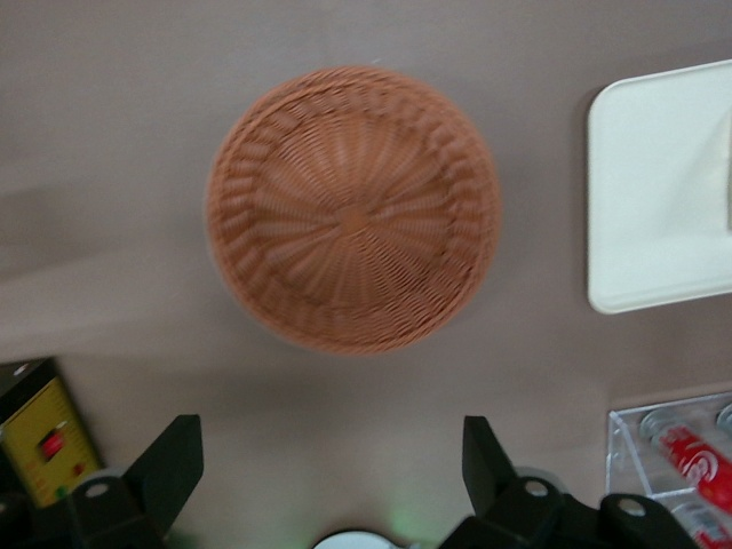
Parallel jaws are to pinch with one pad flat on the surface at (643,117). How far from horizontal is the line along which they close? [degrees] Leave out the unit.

89

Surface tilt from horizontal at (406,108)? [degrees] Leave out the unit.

65

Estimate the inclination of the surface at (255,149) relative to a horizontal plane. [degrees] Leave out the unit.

58

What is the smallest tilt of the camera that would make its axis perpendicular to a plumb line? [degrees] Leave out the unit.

70

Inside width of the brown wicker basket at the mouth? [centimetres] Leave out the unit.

27

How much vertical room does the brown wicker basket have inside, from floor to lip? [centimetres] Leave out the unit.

5

